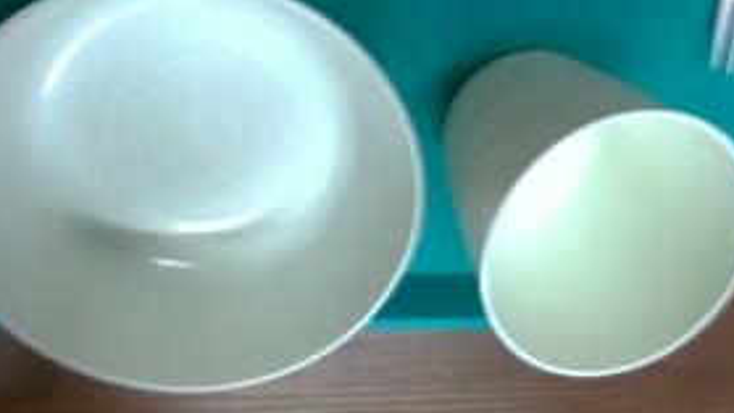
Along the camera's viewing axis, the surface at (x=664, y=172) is 24.1cm out.
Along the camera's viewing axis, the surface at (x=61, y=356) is 24.1cm out.
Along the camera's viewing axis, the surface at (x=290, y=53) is 25.8cm out.
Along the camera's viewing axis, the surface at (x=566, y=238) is 27.0cm out.
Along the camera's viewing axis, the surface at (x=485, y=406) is 34.2cm out.
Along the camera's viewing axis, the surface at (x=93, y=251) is 26.3cm out.
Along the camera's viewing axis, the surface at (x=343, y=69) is 24.3cm out.
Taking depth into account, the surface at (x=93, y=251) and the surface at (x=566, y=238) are 14.3cm apart.
